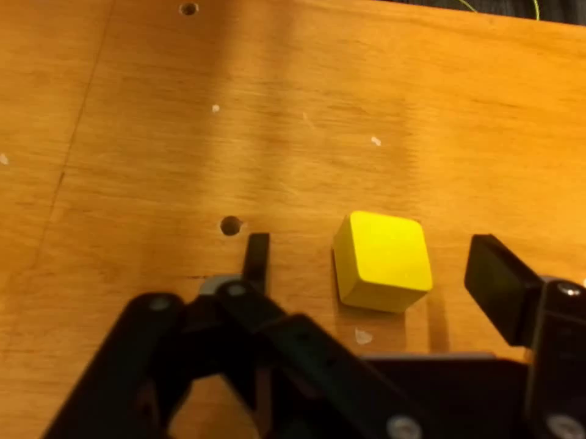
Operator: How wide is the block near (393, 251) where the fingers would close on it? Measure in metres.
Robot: The block near (393, 251): about 0.044 m.
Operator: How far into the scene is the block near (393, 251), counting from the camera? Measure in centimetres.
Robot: Close to 19.6 cm.
